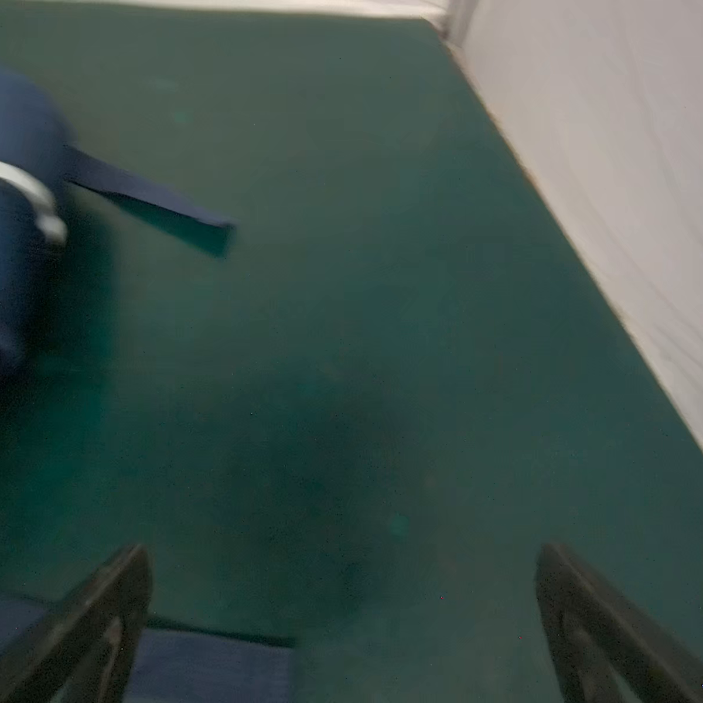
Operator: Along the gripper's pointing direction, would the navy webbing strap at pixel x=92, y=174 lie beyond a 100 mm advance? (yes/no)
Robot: Yes.
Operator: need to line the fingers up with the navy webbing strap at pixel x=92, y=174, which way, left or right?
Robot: Looks like left.
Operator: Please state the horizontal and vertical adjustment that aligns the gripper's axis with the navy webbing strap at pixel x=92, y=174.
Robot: The gripper should go 160 mm to the left and 68 mm up.
